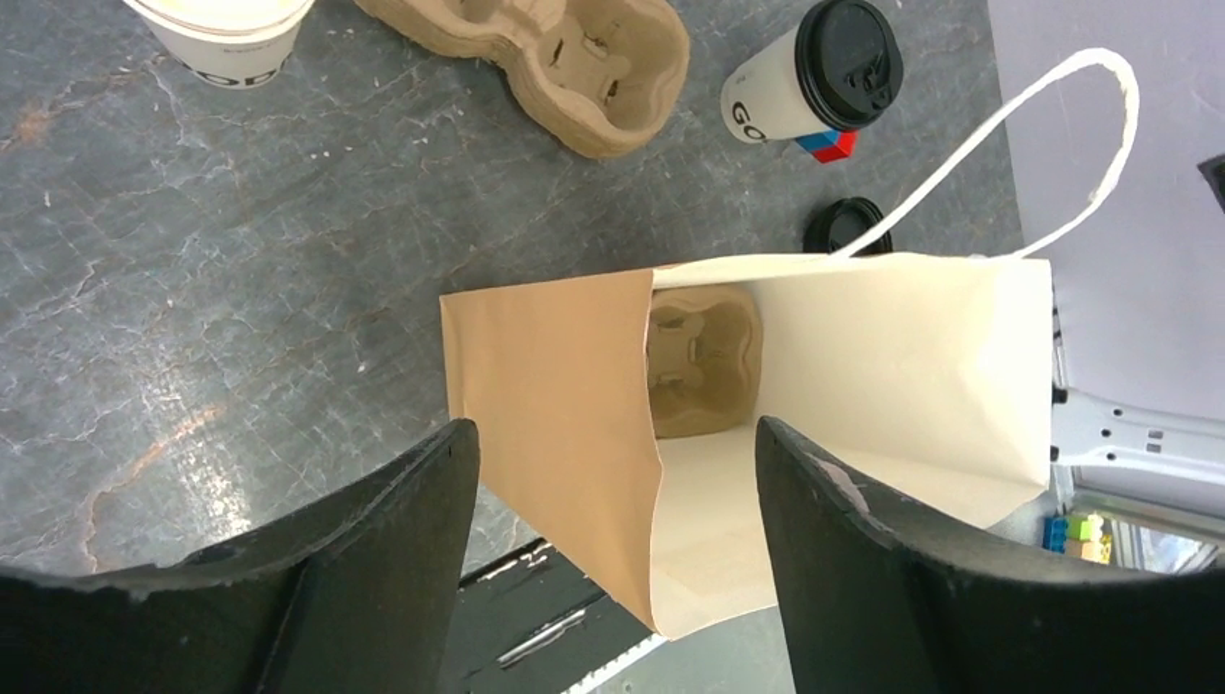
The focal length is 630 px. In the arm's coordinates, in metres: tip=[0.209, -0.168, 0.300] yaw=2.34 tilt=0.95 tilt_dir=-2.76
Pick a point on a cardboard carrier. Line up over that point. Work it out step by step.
Cardboard carrier: at (702, 359)
Going straight down, the gripper lands at: (408, 366)
Gap right in the picture ≈ 0.213 m
Gap up in the picture ≈ 0.001 m
Picture right, in the arm's axes = (cos(yaw), sin(yaw)) = (cos(2.34), sin(2.34)) = (-0.696, 0.718)
Picture up, in the arm's axes = (-sin(yaw), cos(yaw)) = (-0.718, -0.696)
Move = gap right × picture right + gap up × picture up = 0.213 × (-0.696, 0.718) + 0.001 × (-0.718, -0.696) = (-0.149, 0.152) m
New position = tip + move = (0.209, -0.168) + (-0.149, 0.152) = (0.060, -0.016) m
Distance to move = √((-0.149)² + 0.152²) = 0.213 m
Lined up before moving (within 0.02 m)? 0.213 ≥ 0.02, so no
